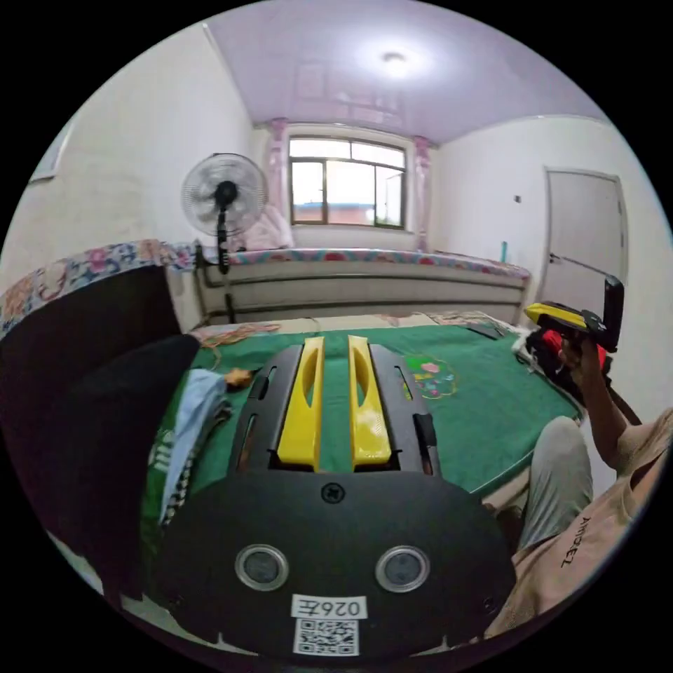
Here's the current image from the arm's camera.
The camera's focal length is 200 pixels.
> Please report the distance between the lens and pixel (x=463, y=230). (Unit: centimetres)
264.7 cm, roughly.
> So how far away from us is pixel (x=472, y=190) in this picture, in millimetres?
Roughly 2210 mm.
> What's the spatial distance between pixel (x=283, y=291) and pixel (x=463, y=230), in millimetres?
My estimate is 3183 mm.
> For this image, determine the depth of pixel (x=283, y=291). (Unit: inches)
Depth: 57.3 in.
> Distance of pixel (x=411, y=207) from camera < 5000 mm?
Yes.
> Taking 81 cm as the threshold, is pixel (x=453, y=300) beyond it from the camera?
Yes.
